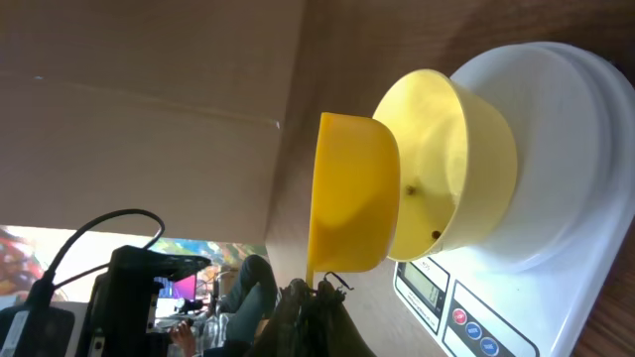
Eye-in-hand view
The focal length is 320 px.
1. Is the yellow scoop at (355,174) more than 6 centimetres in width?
No.
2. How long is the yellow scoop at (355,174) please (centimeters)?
5.5
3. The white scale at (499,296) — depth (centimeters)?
19.6
